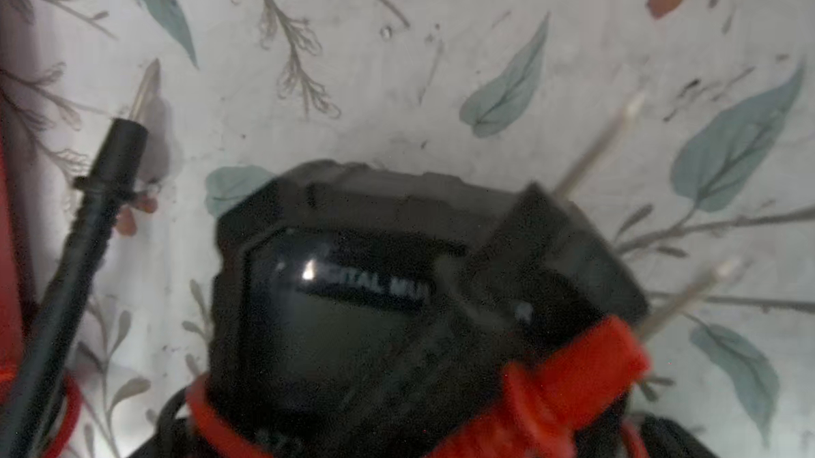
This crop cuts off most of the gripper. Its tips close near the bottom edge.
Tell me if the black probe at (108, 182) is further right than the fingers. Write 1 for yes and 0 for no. 0
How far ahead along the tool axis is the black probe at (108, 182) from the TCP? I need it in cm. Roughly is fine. Around 3 cm
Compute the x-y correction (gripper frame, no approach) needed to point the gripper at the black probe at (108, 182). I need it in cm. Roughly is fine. Left 7 cm, up 4 cm
